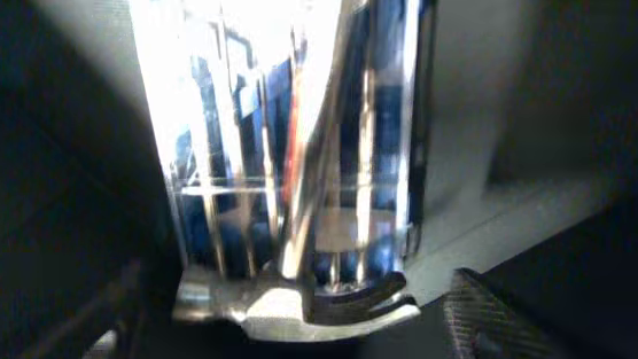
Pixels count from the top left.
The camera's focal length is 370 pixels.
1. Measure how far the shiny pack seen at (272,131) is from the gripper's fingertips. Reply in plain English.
Estimated at 4.7 cm.
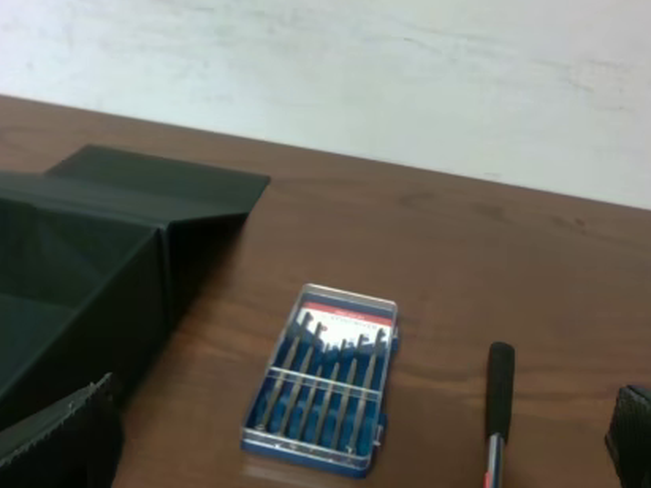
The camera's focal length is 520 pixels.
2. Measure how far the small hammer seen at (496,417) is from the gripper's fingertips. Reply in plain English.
Estimated at 23.9 cm.
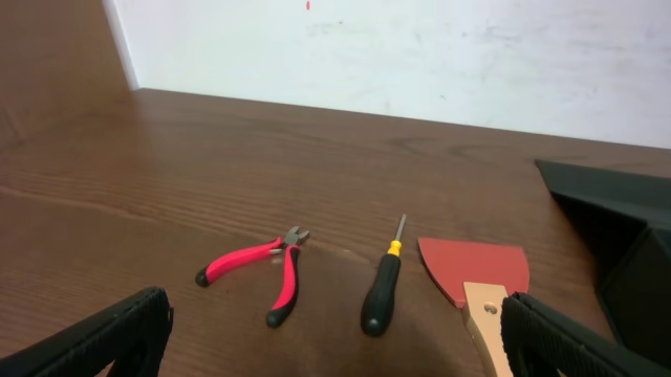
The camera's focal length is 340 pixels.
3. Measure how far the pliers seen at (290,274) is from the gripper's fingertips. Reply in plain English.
Estimated at 19.9 cm.
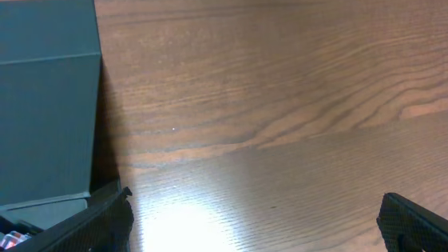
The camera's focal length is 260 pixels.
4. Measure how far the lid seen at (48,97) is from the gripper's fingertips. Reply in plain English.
Estimated at 33.3 cm.
